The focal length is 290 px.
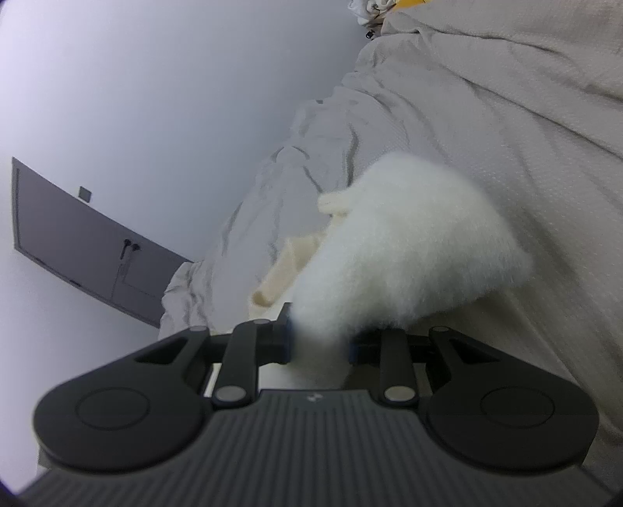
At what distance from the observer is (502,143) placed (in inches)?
7.94

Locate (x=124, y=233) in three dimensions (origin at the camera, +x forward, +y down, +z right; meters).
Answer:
(1.495, -0.067, -1.199)

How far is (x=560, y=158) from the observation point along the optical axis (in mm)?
148

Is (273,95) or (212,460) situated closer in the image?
(212,460)

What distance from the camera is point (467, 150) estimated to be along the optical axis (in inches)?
9.22

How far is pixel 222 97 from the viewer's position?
3.487 ft

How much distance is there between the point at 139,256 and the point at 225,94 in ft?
3.92

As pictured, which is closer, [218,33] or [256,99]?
[218,33]

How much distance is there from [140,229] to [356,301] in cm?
175.3

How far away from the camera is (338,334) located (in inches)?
3.96

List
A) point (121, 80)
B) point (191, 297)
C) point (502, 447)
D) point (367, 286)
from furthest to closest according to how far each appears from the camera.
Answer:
point (121, 80)
point (191, 297)
point (367, 286)
point (502, 447)

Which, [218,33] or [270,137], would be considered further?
[270,137]

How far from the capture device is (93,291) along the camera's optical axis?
1.77m

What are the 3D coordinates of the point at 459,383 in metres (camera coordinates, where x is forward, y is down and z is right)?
(0.057, 0.033, 0.033)

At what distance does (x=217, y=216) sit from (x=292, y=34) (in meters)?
0.98

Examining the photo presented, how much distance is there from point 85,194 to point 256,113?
112.4 cm

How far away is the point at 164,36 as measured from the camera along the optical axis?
825 millimetres

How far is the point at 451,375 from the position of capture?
0.06 meters

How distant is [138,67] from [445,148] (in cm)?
128.6

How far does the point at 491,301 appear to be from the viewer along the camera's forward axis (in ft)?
0.49

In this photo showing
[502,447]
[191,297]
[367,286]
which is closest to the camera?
[502,447]

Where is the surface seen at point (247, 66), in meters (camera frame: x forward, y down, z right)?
(0.982, -0.720, -0.290)

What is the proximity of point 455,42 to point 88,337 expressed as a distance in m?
2.72
